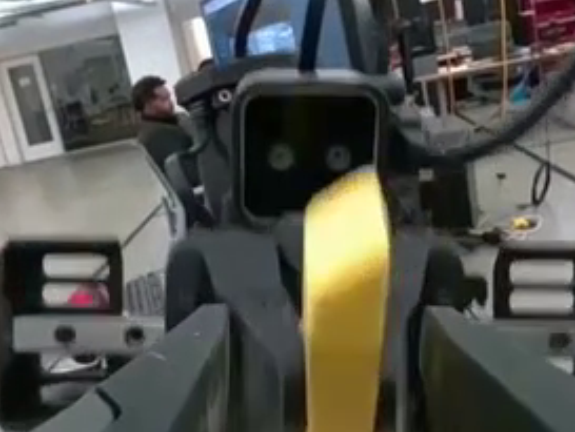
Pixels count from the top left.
Q1. Pixel (116, 5) and pixel (247, 161): which is further from the camera?
A1. pixel (116, 5)

Q2. Camera-to-pixel (352, 53) range? [meters] Number only.
A2. 0.88

Q3. How do pixel (114, 106) and pixel (274, 182) compare, which is closer to the camera?
A3. pixel (274, 182)

Q4. Distance of pixel (70, 3) from the lens? [meters] Number only.
A4. 5.14

Q5. distance from camera to pixel (85, 152)? [meters] Number only.
A5. 5.55

Q6. What distance is there between pixel (247, 161) and pixel (274, 182)? [meters] Number only.
A6. 0.01

